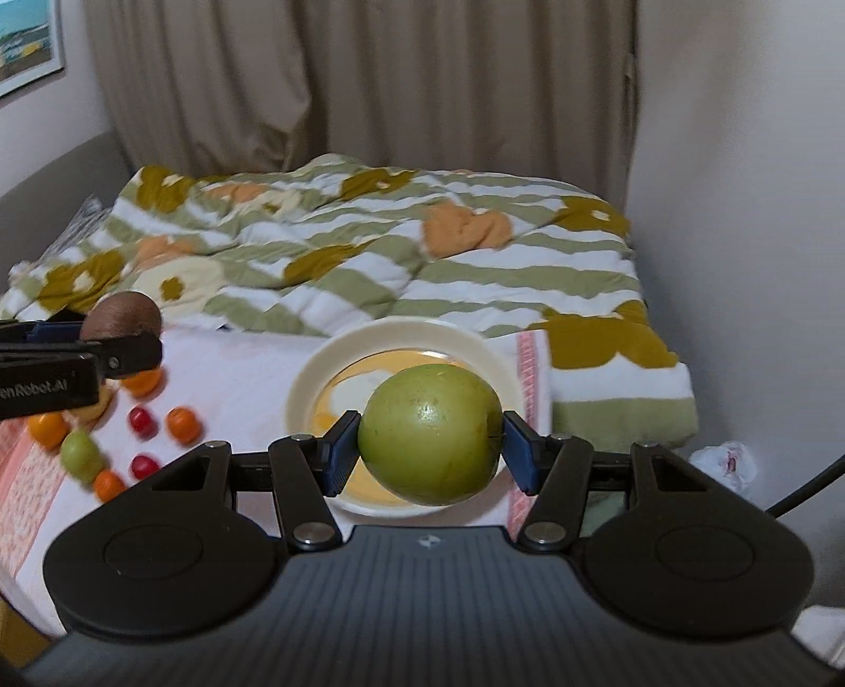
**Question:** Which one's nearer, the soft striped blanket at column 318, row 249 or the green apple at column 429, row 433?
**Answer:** It's the green apple.

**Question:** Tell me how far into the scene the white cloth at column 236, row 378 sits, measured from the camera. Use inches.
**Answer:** Close to 14.8 inches.

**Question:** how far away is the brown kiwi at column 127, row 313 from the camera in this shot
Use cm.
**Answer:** About 16.1 centimeters from the camera.

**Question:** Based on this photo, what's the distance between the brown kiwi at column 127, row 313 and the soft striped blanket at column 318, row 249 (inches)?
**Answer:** Roughly 30.7 inches in a straight line.

